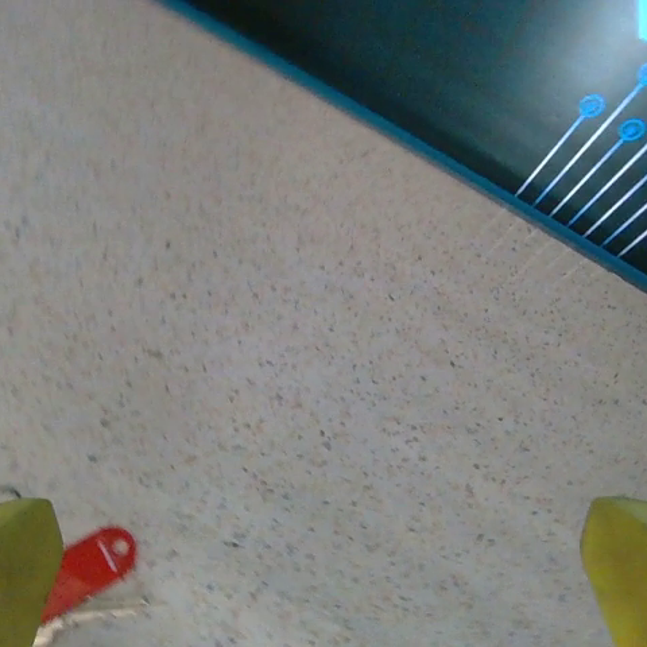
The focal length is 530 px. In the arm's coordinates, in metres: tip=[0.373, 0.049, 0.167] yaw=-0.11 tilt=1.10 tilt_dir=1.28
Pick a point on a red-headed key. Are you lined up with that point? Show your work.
Red-headed key: pixel (101, 558)
Going straight down, the gripper lands at: (192, 622)
Gap right in the picture: about -0.041 m
Gap up in the picture: about 0.022 m
Picture right, in the arm's axes = (cos(yaw), sin(yaw)) = (cos(-0.11), sin(-0.11)) = (0.994, -0.110)
Picture up, in the arm's axes = (-sin(yaw), cos(yaw)) = (0.110, 0.994)
Move = gap right * picture right + gap up * picture up = -0.041 * (0.994, -0.110) + 0.022 * (0.110, 0.994) = (-0.038, 0.026) m
Goal = tip + move = (0.373, 0.049) + (-0.038, 0.026) = (0.335, 0.075) m
Distance to move = sqrt((-0.038)^2 + 0.026^2) = 0.046 m
Lined up (within 0.02 m)? 0.046 >= 0.02, so no
